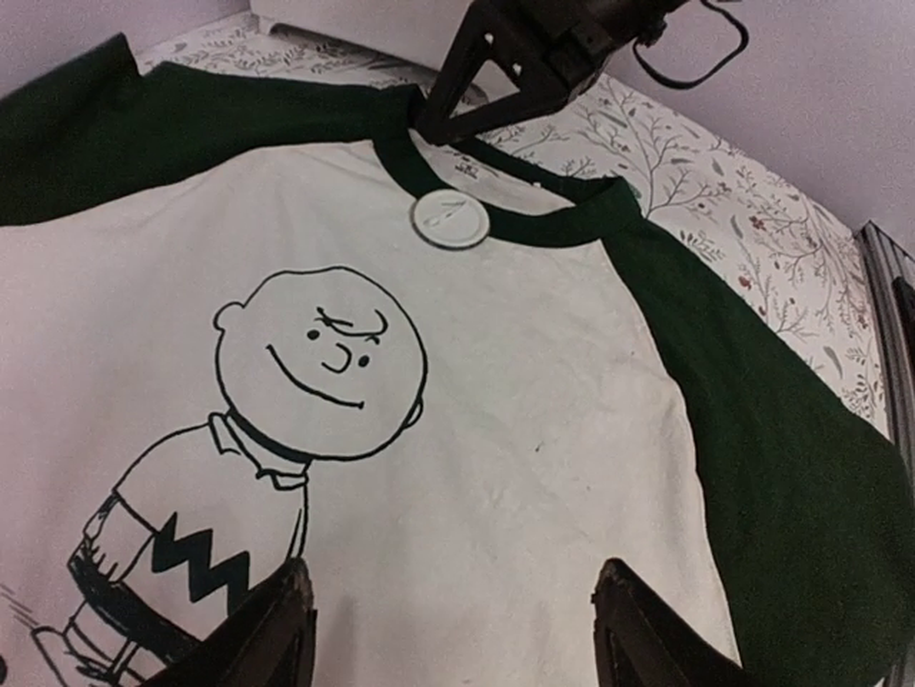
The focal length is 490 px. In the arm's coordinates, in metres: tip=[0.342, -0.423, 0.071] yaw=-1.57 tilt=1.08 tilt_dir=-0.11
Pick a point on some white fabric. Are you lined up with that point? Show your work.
White fabric: pixel (506, 435)
Going straight down, the gripper lands at: (414, 610)
Gap right in the picture ≈ 0.035 m
Gap up in the picture ≈ 0.070 m
Picture right, in the arm's axes = (cos(yaw), sin(yaw)) = (cos(-1.57), sin(-1.57)) = (0.001, -1.000)
Picture up, in the arm's axes = (-sin(yaw), cos(yaw)) = (1.000, 0.001)
Move = gap right · picture right + gap up · picture up = 0.035 · (0.001, -1.000) + 0.070 · (1.000, 0.001) = (0.070, -0.035) m
Target = tip + move = (0.342, -0.423) + (0.070, -0.035) = (0.412, -0.458) m
Length of the move = √(0.070² + (-0.035)²) = 0.078 m
Lined up (within 0.02 m)? 0.078 ≥ 0.02, so no
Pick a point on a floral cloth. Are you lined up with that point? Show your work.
Floral cloth: pixel (769, 239)
Going straight down, the gripper lands at: (414, 610)
Gap right in the picture ≈ 0.282 m
Gap up in the picture ≈ 0.258 m
Picture right, in the arm's axes = (cos(yaw), sin(yaw)) = (cos(-1.57), sin(-1.57)) = (0.001, -1.000)
Picture up, in the arm's axes = (-sin(yaw), cos(yaw)) = (1.000, 0.001)
Move = gap right · picture right + gap up · picture up = 0.282 · (0.001, -1.000) + 0.258 · (1.000, 0.001) = (0.258, -0.282) m
Target = tip + move = (0.342, -0.423) + (0.258, -0.282) = (0.600, -0.705) m
Length of the move = √(0.258² + (-0.282)²) = 0.382 m
Lined up (within 0.02 m)? 0.382 ≥ 0.02, so no
